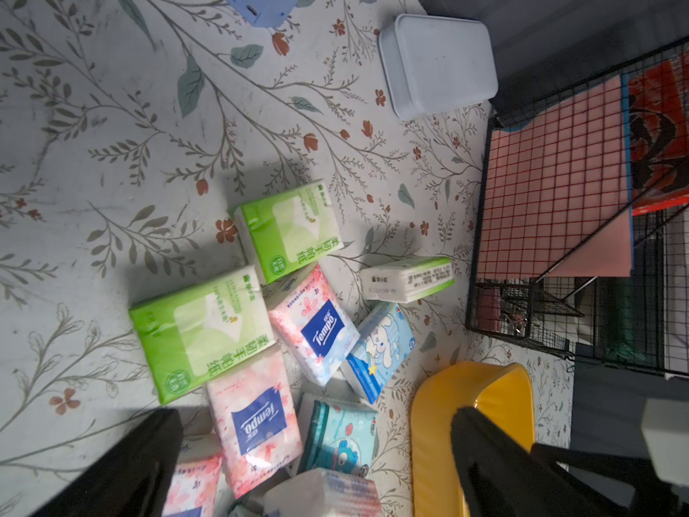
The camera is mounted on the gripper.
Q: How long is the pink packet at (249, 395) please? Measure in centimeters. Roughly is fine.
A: 7cm
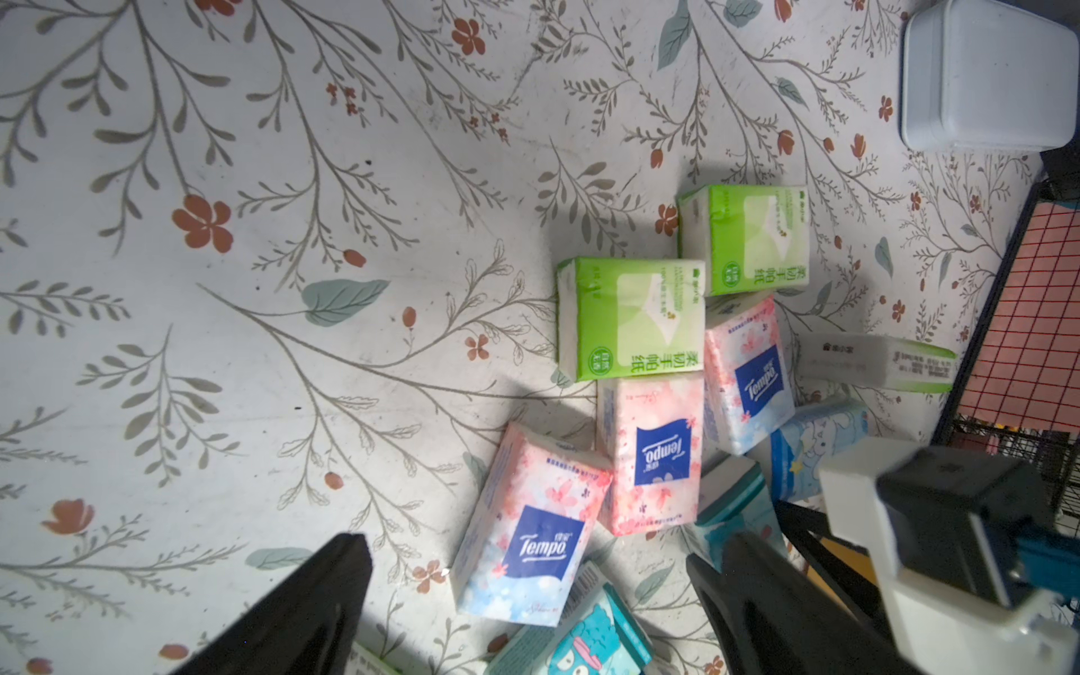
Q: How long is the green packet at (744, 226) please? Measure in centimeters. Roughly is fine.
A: 7cm
